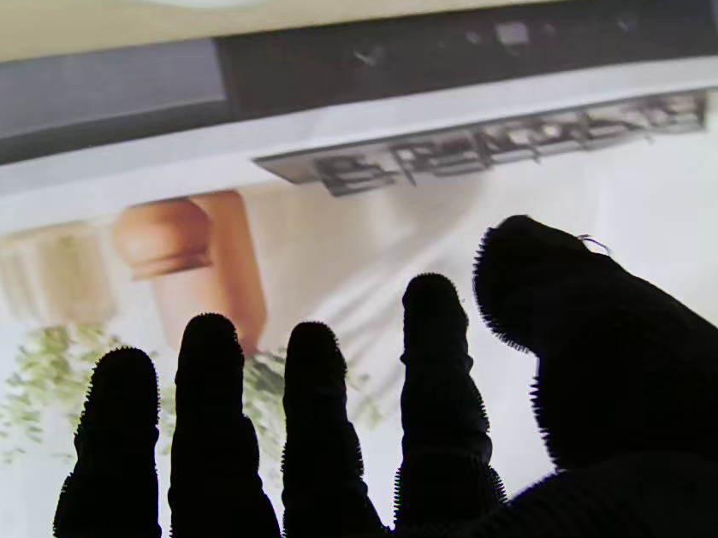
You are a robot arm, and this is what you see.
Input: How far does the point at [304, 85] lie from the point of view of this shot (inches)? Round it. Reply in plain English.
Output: The point at [304, 85] has a depth from the camera of 16 inches.
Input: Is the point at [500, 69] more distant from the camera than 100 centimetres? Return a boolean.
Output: false
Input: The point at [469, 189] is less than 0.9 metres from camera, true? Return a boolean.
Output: true
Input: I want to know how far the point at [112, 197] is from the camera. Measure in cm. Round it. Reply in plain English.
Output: The camera is separated from the point at [112, 197] by 38 centimetres.
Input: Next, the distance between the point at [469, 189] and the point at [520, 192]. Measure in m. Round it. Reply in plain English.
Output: The estimated distance from the point at [520, 192] to the point at [469, 189] is 0.05 metres.
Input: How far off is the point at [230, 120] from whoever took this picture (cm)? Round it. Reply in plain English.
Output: Measured from the camera, the point at [230, 120] is 39 centimetres away.
